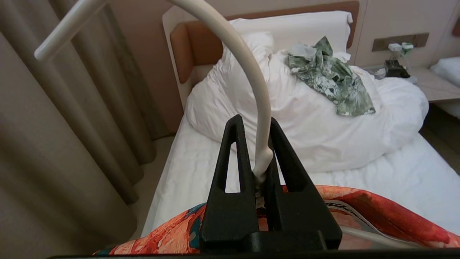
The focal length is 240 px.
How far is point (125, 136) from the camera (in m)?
1.908
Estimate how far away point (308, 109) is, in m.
0.919
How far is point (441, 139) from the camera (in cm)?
185.8
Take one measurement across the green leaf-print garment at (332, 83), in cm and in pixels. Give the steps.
True size ≈ 40.7 cm
Endpoints: (299, 43), (359, 115)
Apparent size = √((359 - 299)² + (115 - 43)²) = 94 px
